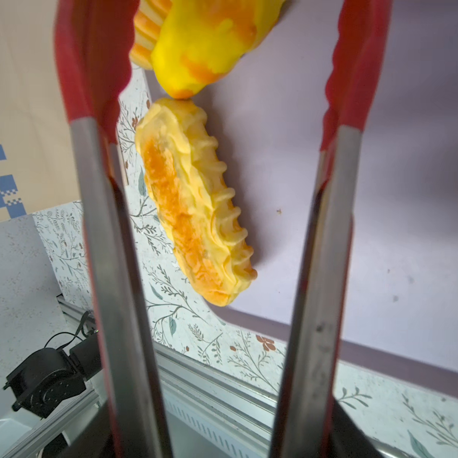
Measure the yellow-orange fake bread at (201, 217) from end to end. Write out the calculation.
True size ≈ 13.9 cm
Opposite edges: (158, 100), (232, 300)
Size in pixels = √((232 - 158)² + (300 - 100)²) = 213 px
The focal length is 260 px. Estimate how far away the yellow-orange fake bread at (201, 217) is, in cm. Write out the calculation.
Distance = focal length × true size / size in pixels = 260 × 13.9 / 213 = 17.0 cm
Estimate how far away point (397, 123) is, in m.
0.12
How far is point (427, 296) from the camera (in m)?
0.14
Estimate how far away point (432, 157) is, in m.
0.12
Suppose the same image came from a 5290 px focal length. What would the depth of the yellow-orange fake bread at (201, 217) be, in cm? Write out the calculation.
Distance = focal length × true size / size in pixels = 5290 × 13.9 / 213 = 345.2 cm
